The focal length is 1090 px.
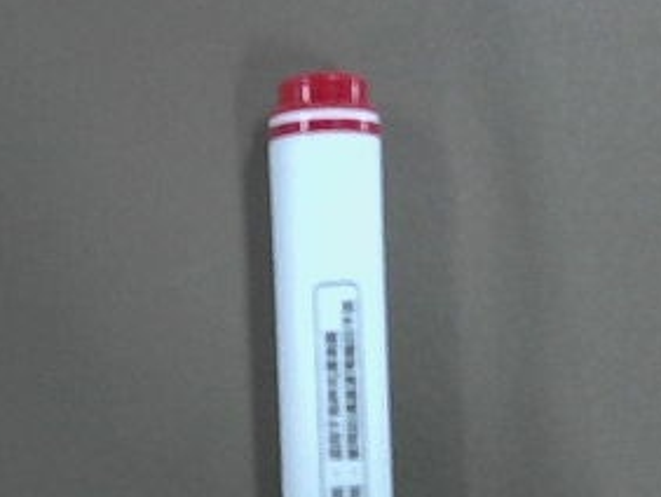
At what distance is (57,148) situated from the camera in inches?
6.27

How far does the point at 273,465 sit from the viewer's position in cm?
15.9

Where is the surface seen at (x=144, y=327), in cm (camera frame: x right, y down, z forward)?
(-2.7, 1.2, 15.9)

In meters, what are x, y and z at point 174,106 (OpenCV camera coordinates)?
(-0.023, -0.021, 0.161)

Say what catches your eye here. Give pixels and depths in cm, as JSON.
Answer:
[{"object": "marker", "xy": [336, 486], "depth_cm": 14.7}]

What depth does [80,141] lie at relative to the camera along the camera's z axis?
0.524 ft

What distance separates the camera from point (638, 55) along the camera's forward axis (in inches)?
6.55

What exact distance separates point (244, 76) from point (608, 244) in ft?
0.196

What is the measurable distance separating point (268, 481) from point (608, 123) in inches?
2.91

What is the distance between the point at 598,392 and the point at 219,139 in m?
0.068

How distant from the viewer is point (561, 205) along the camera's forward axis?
16.4 centimetres

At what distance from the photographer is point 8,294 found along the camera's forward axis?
6.19 inches

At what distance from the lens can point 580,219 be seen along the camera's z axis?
16.4 centimetres

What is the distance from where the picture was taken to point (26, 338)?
0.157 metres
